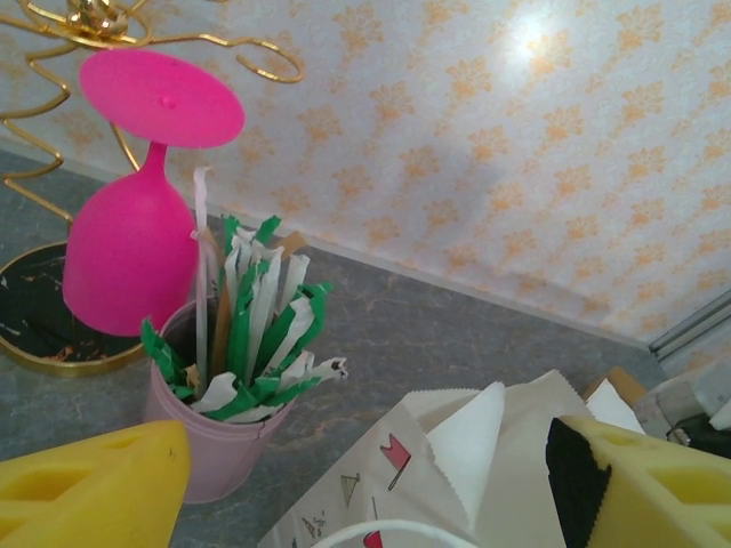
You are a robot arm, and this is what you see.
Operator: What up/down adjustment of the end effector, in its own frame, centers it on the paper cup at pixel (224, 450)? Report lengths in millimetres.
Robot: down 165 mm
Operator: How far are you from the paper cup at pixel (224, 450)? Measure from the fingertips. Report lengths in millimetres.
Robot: 241 mm
